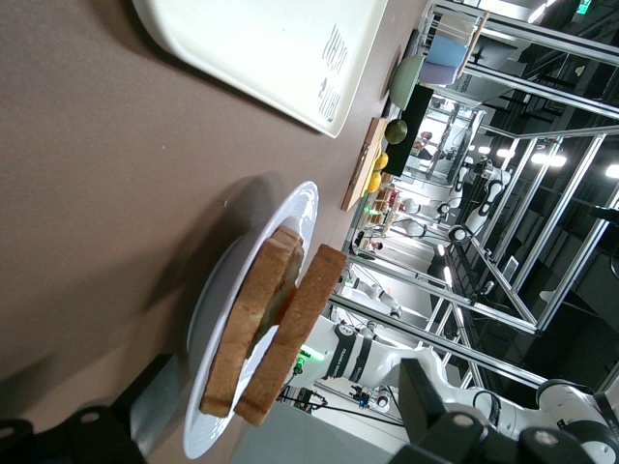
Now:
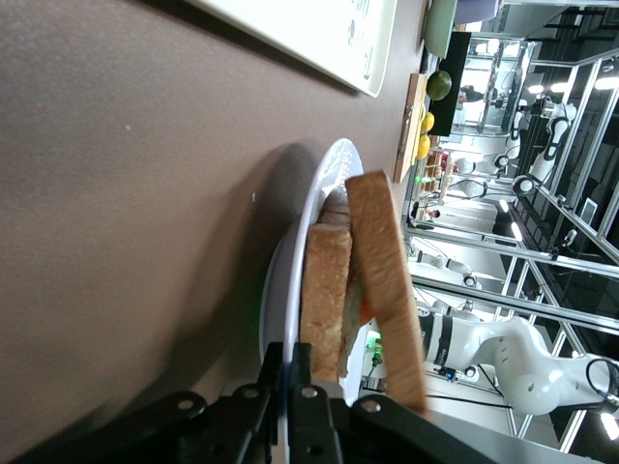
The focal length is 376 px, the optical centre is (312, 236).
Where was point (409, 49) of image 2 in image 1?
[374, 98]
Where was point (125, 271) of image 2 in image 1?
[138, 238]
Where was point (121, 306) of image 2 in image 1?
[130, 262]
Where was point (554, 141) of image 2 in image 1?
[489, 200]
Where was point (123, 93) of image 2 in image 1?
[166, 126]
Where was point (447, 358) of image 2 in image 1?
[361, 376]
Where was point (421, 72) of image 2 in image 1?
[382, 116]
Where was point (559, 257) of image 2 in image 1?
[476, 304]
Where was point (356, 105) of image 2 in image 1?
[318, 141]
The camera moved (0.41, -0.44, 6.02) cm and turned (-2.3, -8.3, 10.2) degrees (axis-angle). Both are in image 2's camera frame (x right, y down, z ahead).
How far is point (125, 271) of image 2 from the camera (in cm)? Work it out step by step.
Match in image 1: (138, 238)
Lens distortion: small
Corrected for the turn = (138, 238) rotated by (2.3, 8.3, -10.2) degrees = (202, 248)
Parallax in x = 202 - 125 = 77 px
Pixels from centre = 202 - 312 = -110 px
Depth = (focal length * move right - pixels from centre * move ahead) / parallax = (376 * 0.41 - (-110) * 6.02) / 77 = (154.16 - (-662.2)) / 77 = 816.36 / 77 = 10.6 cm
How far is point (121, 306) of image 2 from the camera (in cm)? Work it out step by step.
Match in image 1: (130, 262)
Lens distortion: small
Corrected for the turn = (130, 262) rotated by (2.3, 8.3, -10.2) degrees = (199, 271)
Parallax in x = 199 - 121 = 78 px
Pixels from centre = 199 - 312 = -113 px
Depth = (focal length * move right - pixels from centre * move ahead) / parallax = (376 * 0.41 - (-113) * 6.02) / 78 = (154.16 - (-680.26)) / 78 = 834.42 / 78 = 10.7 cm
